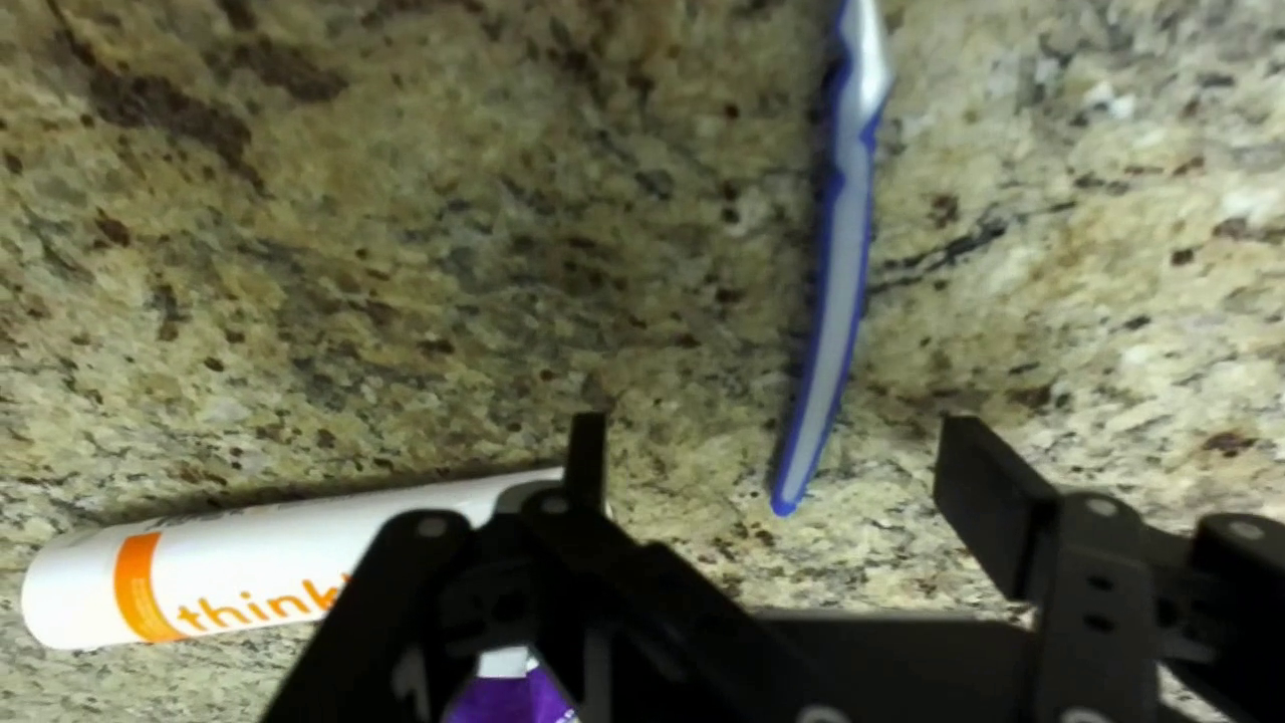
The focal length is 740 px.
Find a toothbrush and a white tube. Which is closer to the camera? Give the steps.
Toothbrush: pixel (863, 81), depth ≈ 12.2 cm
White tube: pixel (189, 575), depth ≈ 19.5 cm
Comparison: 12.2 < 19.5
Closer: toothbrush
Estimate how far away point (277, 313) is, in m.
0.17
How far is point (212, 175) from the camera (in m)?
0.14
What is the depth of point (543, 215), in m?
0.15
